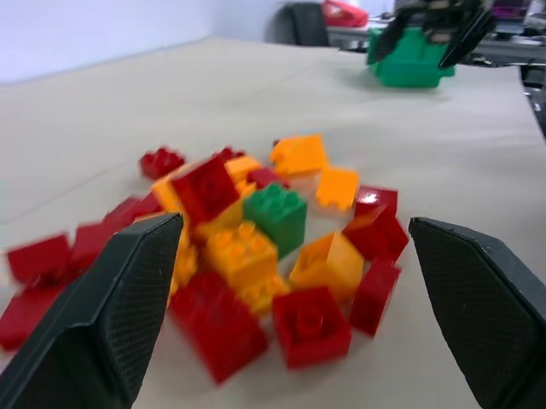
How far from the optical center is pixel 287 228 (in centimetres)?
21.4

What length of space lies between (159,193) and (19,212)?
147mm

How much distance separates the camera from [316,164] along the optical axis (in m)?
0.30

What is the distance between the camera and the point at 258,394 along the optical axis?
0.499ft

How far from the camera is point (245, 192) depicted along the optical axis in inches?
9.30

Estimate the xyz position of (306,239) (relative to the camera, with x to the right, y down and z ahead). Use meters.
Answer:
(0.024, 0.024, 0.241)

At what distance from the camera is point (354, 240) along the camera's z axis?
21.8 cm

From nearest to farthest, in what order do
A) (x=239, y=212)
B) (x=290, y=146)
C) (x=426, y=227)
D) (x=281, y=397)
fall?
1. (x=426, y=227)
2. (x=281, y=397)
3. (x=239, y=212)
4. (x=290, y=146)

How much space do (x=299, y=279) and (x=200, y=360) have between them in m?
0.07

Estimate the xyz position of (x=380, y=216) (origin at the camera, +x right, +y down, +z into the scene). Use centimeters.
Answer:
(6.9, 0.7, 21.8)

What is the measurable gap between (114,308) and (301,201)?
166 mm

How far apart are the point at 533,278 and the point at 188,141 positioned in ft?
1.17

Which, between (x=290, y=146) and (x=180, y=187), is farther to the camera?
(x=290, y=146)

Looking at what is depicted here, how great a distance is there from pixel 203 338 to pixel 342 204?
15.5cm

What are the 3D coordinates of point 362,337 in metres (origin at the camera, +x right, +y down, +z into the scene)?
(0.047, 0.070, 0.176)

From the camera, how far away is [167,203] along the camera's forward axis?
0.20 meters

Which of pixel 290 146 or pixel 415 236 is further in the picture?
pixel 290 146

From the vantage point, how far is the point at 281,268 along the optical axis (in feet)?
0.71

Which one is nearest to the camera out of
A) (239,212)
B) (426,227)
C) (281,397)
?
(426,227)

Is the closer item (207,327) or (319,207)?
(207,327)

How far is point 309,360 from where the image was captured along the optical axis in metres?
0.15

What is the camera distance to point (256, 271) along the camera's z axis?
18.1 centimetres

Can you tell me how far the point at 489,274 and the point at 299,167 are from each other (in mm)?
239
